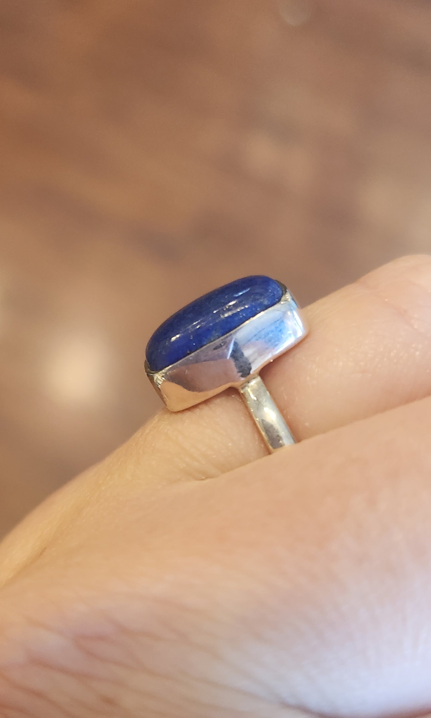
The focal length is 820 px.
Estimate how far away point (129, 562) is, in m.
0.077
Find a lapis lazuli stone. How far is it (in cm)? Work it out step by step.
Position in the image: (211, 318)
Edges: (146, 357), (277, 282)
Apparent size = sqrt((277 - 146)^2 + (357 - 282)^2) = 151 px
True size: about 1.7 cm
Depth = focal length * true size / apparent size = 820 * 1.7 / 151 = 9.2 cm
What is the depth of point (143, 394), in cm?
14.0
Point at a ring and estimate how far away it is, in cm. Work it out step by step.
Position in the image: (227, 349)
Edges: (158, 393), (296, 304)
Apparent size = sqrt((296 - 158)^2 + (393 - 304)^2) = 164 px
True size: about 1.9 cm
Depth = focal length * true size / apparent size = 820 * 1.9 / 164 = 9.5 cm
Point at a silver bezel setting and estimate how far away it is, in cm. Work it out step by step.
Position in the image: (230, 356)
Edges: (161, 398), (300, 314)
Apparent size = sqrt((300 - 161)^2 + (398 - 314)^2) = 162 px
True size: about 1.9 cm
Depth = focal length * true size / apparent size = 820 * 1.9 / 162 = 9.6 cm
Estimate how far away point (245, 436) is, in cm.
10.2
